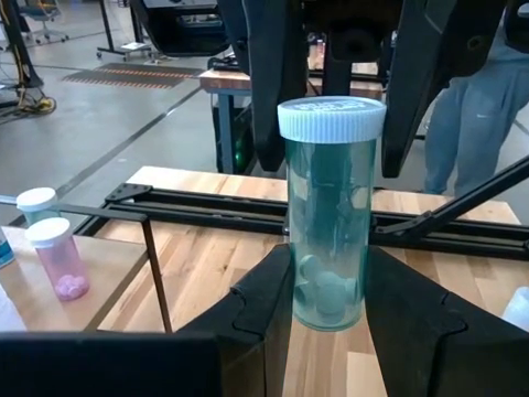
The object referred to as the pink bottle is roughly 2.5 inches long.
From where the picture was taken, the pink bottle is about 9.7 inches away.
